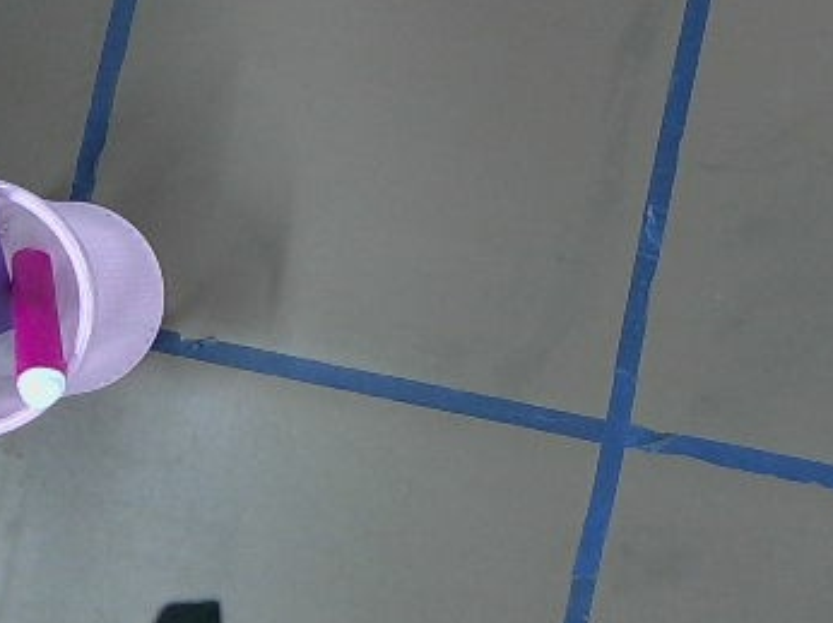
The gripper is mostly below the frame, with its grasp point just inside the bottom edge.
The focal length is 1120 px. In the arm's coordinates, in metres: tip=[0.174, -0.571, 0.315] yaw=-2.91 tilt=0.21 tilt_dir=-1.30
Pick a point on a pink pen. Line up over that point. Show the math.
Pink pen: at (32, 292)
Where the gripper would land: (515, 430)
Offset right in the image ≈ -0.174 m
Offset up in the image ≈ 0.060 m
Image right, in the arm's axes = (cos(yaw), sin(yaw)) = (cos(-2.91), sin(-2.91)) = (-0.973, -0.230)
Image up, in the arm's axes = (-sin(yaw), cos(yaw)) = (0.230, -0.973)
Move = offset right × image right + offset up × image up = -0.174 × (-0.973, -0.230) + 0.060 × (0.230, -0.973) = (0.183, -0.018) m
Target = tip + move = (0.174, -0.571) + (0.183, -0.018) = (0.357, -0.589) m
Length of the move = √(0.183² + (-0.018)²) = 0.184 m
Already lined up (within 0.02 m)? 0.184 ≥ 0.02, so no
